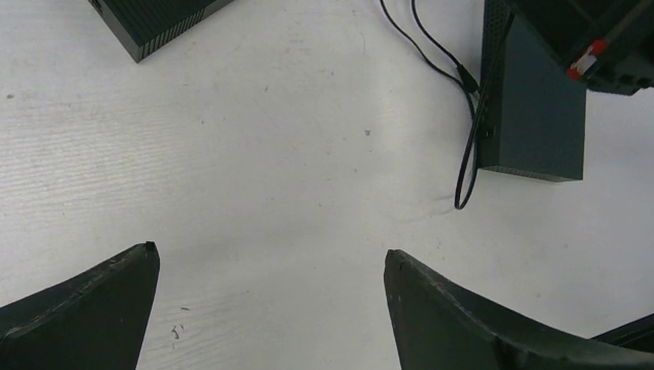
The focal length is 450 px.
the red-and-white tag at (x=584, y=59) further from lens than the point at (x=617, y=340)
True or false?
False.
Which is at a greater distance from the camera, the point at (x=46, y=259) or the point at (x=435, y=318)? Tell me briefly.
The point at (x=46, y=259), by depth.
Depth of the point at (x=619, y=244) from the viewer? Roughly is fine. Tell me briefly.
Close to 0.47 m.
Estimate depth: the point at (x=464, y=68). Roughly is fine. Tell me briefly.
I'd estimate 0.39 m.
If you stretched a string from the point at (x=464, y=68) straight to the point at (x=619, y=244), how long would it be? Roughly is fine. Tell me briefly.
Roughly 0.25 m in a straight line.
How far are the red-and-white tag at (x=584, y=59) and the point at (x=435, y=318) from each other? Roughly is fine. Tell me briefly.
About 0.19 m.
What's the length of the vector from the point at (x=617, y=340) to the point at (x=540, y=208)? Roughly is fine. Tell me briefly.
About 0.16 m.
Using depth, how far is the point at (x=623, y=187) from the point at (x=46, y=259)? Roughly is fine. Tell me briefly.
They're about 0.52 m apart.
